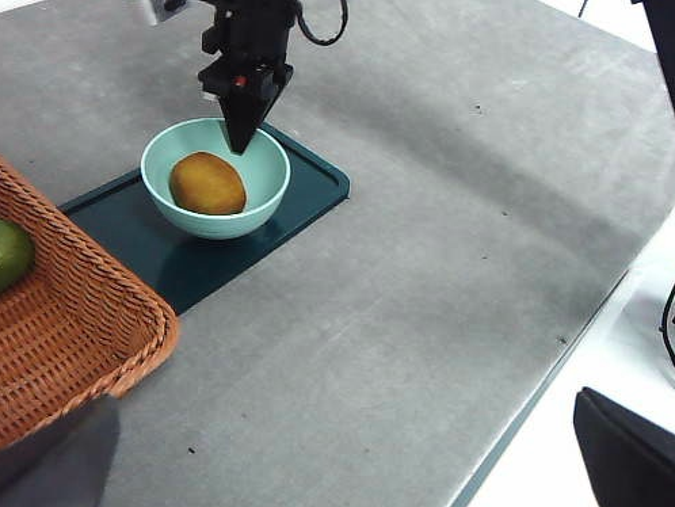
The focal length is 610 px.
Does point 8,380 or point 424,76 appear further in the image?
point 424,76

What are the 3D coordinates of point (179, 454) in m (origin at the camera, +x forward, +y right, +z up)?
(0.424, -0.108, -0.138)

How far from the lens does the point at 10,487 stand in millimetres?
89

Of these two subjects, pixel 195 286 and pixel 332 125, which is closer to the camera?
pixel 195 286

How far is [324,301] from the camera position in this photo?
1.741 feet

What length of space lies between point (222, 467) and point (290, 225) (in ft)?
0.790

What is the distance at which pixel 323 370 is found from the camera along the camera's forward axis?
1.582ft

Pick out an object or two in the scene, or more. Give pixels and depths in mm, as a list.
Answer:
- yellow-brown fruit [208, 182]: 541 mm

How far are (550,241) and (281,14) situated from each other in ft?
1.119

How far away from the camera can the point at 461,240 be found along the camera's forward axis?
60.5 centimetres

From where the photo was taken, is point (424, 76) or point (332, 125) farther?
point (424, 76)

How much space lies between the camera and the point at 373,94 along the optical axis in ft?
2.525

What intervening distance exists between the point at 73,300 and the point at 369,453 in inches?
9.85

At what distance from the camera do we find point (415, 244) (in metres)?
0.594

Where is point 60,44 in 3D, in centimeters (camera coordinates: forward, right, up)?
(75.9, -33.5, 25.4)

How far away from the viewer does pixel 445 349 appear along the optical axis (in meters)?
0.511

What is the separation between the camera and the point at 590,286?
0.582 metres

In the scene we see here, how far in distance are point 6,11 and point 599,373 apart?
2.657 feet
